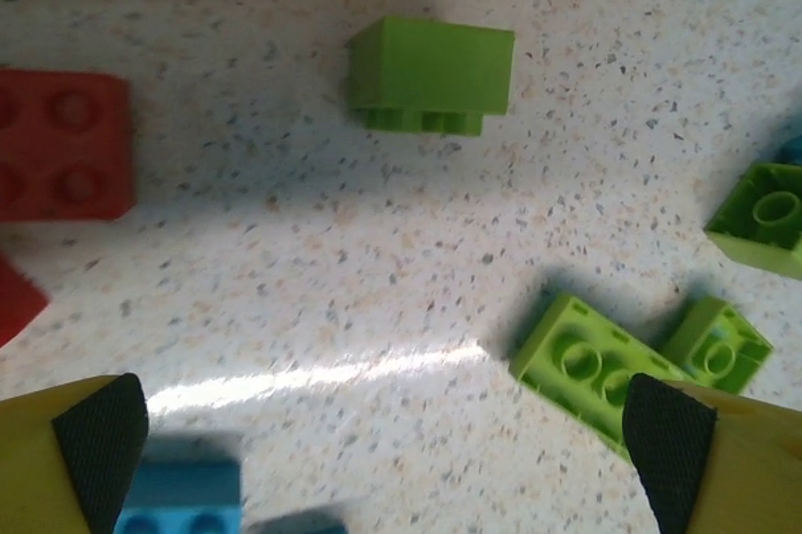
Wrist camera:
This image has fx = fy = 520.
1. Estimate how much forward motion is left before the fingertips draw even with the small red studded plastic brick at [41, 136].
The small red studded plastic brick at [41, 136]: 3.3 centimeters.
2. Where is the small red studded plastic brick at [41, 136] vertically relative to where my hand is pointing, in the wrist camera image?
A correction of 3.9 centimeters up.
3. does the gripper need to shift left to line up with the green lego brick at [756, 229]
Yes or no?
No
4. Quick one: lateral offset from the jaws to the small red studded plastic brick at [41, 136]?
About 7.2 centimeters to the left, I think.
5. In the direction the gripper is pointing, how far off is the green lego brick at [756, 229]?
Looks like 8.6 centimeters.
